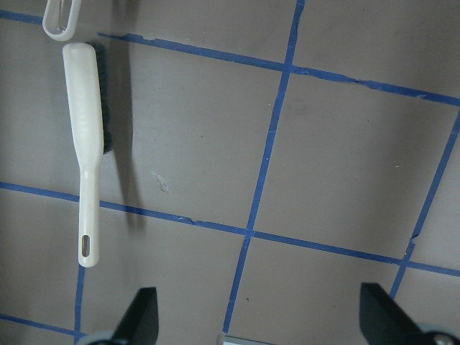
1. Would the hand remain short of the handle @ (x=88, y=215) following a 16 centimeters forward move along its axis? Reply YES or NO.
YES
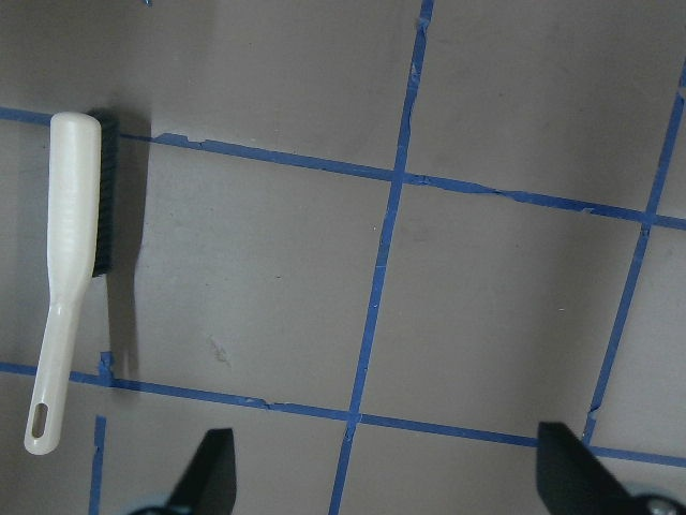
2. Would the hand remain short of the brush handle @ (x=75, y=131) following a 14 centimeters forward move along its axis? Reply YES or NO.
YES
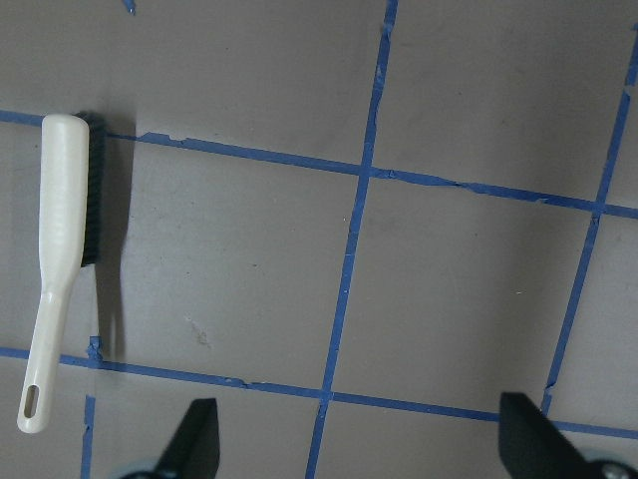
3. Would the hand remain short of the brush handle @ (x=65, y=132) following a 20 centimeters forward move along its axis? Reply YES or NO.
YES
